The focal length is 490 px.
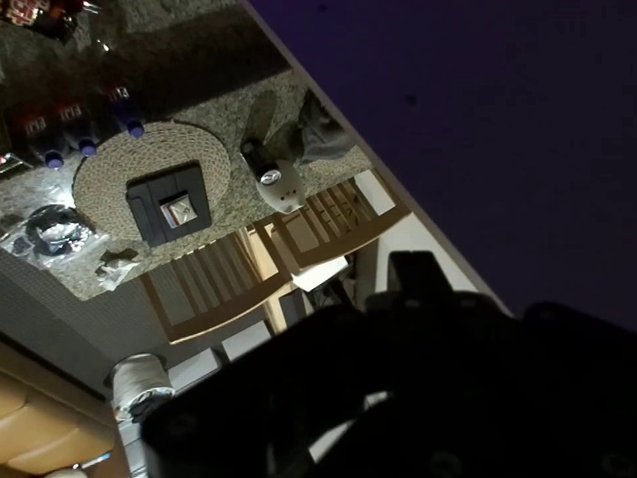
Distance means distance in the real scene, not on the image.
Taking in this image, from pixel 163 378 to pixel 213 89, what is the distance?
3014 mm

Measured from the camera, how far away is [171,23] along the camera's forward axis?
3.376 ft

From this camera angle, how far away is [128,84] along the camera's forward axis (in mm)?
1071

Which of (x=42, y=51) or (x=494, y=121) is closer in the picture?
(x=494, y=121)

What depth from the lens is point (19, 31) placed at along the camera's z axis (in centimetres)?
91.4

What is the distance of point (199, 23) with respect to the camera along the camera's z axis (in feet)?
3.466

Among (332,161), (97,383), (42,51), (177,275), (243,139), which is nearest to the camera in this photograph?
(42,51)

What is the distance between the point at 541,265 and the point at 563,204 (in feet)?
0.129

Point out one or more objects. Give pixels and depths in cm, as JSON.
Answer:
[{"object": "counter", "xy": [245, 198], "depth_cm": 137.7}]

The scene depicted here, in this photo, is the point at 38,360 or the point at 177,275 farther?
the point at 38,360

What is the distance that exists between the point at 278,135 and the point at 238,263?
610 millimetres

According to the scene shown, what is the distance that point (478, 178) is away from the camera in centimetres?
28.7

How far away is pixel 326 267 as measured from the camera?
2047 mm

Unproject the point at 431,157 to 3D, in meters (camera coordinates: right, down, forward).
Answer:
(0.070, -0.051, 0.301)

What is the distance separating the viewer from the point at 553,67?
31.2cm

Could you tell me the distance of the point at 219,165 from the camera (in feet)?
4.053

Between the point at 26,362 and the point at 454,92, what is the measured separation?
3249 millimetres

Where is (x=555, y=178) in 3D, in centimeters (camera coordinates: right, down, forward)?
(13.5, -3.4, 27.6)
